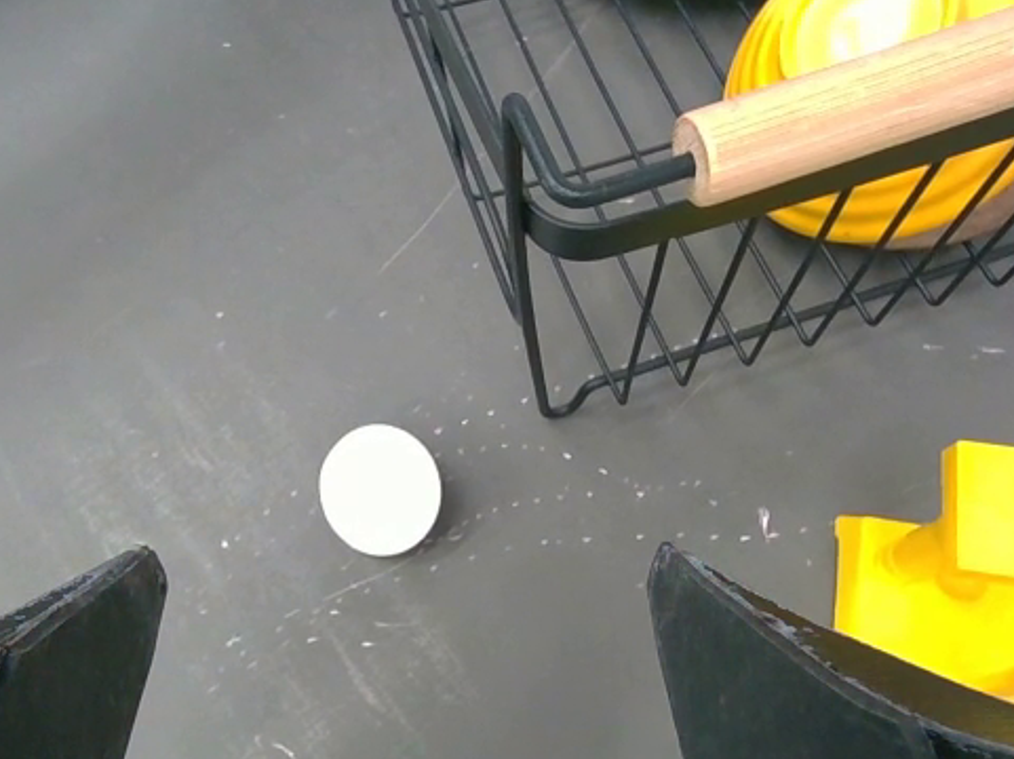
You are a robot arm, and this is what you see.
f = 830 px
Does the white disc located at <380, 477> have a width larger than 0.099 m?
No
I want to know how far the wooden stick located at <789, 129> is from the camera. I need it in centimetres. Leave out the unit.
15.5
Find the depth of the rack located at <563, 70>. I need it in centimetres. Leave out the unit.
40.5
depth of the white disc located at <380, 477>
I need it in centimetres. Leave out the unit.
33.4
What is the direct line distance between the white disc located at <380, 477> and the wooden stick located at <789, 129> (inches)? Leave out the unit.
8.3
